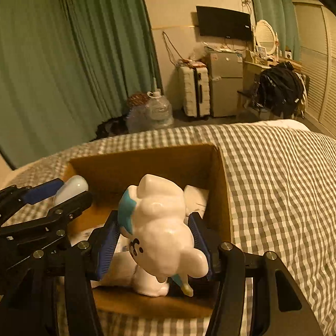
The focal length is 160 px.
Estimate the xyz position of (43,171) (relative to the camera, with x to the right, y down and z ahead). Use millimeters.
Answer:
(-341, 6, 342)

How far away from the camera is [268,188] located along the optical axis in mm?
263

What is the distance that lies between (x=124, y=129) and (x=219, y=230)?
6.145 feet

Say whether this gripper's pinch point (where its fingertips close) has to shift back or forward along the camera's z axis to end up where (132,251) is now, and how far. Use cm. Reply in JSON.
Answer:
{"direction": "back", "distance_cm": 3.5}

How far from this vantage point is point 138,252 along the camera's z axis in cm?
8.7

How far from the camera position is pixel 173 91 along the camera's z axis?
195.5 cm

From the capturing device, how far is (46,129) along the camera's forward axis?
0.92 metres

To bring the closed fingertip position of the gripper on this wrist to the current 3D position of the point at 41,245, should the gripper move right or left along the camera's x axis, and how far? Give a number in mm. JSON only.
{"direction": "left", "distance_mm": 76}

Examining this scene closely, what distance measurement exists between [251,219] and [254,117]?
75.08 inches

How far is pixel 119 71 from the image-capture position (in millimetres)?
1757

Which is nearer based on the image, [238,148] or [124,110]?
[238,148]

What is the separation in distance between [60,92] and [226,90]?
1.72 m

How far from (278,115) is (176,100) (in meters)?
1.37

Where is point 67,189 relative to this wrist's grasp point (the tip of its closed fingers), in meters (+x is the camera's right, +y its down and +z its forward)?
(-0.093, -0.019, 0.012)

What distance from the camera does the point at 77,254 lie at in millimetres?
60

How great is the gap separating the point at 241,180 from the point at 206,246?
0.23 m

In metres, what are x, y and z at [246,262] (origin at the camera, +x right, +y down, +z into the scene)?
(0.042, 0.049, 0.065)

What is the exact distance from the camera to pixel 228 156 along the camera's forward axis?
12.50 inches

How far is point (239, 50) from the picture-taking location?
1.53 meters

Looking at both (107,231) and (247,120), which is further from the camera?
(247,120)

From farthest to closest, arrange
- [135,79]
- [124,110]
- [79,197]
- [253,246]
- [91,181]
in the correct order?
[124,110] → [135,79] → [91,181] → [253,246] → [79,197]

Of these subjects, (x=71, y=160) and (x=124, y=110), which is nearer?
(x=71, y=160)

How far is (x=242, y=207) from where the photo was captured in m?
0.25

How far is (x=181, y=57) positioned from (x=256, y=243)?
2.07 m

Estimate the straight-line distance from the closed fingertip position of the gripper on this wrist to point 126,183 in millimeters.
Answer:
147

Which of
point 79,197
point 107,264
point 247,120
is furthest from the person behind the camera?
point 247,120

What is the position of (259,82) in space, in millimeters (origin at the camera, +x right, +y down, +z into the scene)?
(712, -648, 941)
